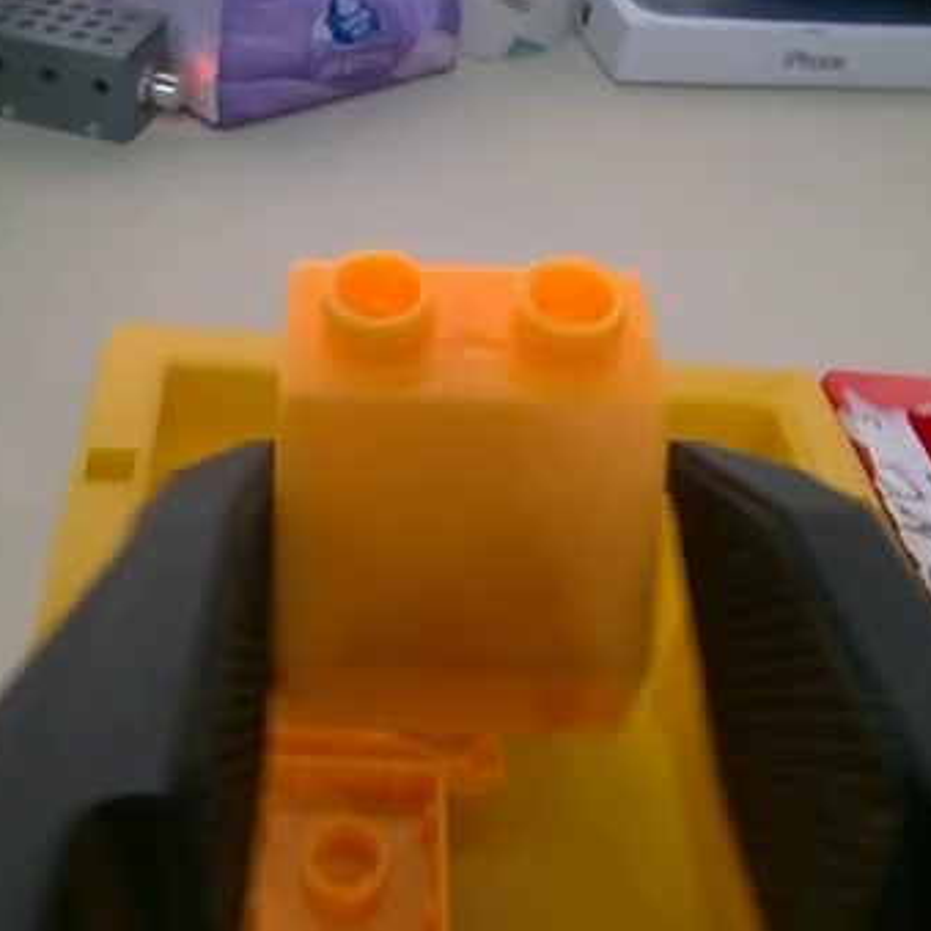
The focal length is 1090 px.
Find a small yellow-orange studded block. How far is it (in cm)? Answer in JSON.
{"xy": [470, 410], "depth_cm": 9.1}
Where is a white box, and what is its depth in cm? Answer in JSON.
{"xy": [665, 17], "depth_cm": 45.7}
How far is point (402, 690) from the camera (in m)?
0.10
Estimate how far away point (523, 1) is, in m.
0.46
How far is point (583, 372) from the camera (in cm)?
9.2
